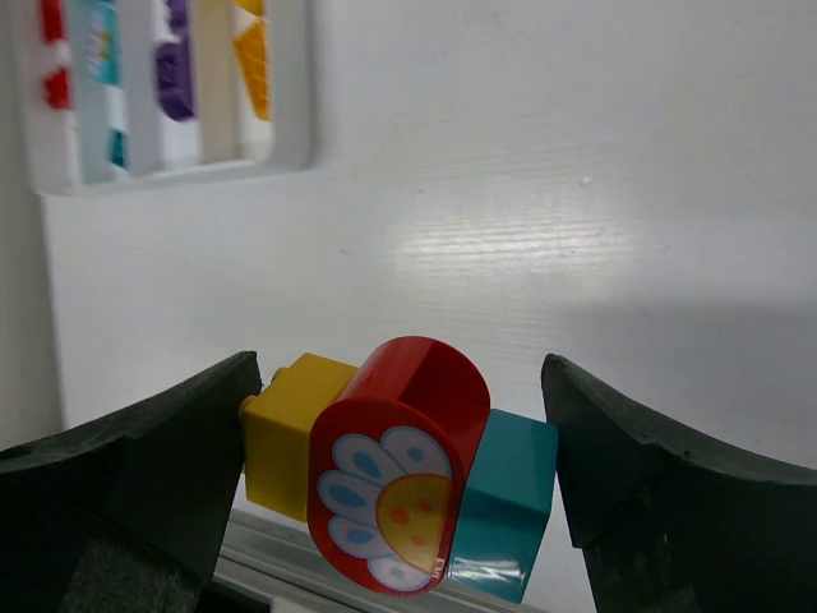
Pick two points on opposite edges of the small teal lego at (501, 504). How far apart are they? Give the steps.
Physical span: about 1.8 cm
Endpoints: (464, 494), (548, 518)
Span in pixels = sqrt((548 - 464)^2 + (518 - 494)^2) = 87 px
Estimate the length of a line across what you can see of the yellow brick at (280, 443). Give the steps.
Physical span: about 4.1 cm
Endpoints: (260, 503), (311, 354)
Span in pixels = sqrt((311 - 260)^2 + (503 - 354)^2) = 157 px
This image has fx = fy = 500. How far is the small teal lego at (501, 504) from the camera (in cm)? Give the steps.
Distance = focal length * physical span / span in pixels = 500 * 1.8 / 87 = 10.3 cm
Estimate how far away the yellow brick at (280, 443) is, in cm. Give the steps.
Distance = focal length * physical span / span in pixels = 500 * 4.1 / 157 = 13.1 cm
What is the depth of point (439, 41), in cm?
32.2
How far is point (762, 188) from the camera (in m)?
0.249
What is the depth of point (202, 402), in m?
0.109
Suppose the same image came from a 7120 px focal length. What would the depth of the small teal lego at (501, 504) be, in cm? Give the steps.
Distance = focal length * physical span / span in pixels = 7120 * 1.8 / 87 = 147.3 cm
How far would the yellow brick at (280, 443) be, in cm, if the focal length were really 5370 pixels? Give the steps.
Distance = focal length * physical span / span in pixels = 5370 * 4.1 / 157 = 140.2 cm
